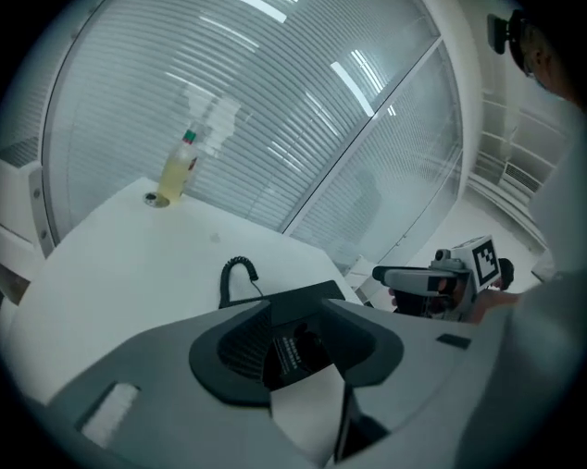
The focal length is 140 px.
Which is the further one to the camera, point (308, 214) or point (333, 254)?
point (333, 254)

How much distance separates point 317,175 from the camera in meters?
0.512

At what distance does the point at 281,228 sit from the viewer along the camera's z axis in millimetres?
592

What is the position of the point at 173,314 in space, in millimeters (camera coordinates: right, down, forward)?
(-158, 106, 136)

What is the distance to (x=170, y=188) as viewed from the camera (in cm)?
26.5

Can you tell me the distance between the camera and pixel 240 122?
0.321 meters

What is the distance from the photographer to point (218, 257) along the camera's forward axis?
0.266m

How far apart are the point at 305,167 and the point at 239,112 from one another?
280 millimetres

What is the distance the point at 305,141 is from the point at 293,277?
1.439ft

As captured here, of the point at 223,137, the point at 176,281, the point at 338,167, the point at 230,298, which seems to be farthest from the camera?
the point at 338,167

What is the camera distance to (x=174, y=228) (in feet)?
0.786

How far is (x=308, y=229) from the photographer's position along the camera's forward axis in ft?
2.137

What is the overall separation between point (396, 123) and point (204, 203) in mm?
855

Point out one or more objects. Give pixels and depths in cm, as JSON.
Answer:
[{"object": "bottle", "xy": [178, 169], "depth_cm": 25.2}]

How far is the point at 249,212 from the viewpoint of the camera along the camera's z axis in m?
0.504

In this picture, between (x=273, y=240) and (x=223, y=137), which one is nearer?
(x=223, y=137)

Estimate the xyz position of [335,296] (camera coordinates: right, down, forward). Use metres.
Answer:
(0.071, 0.105, 0.220)

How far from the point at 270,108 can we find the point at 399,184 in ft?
2.577
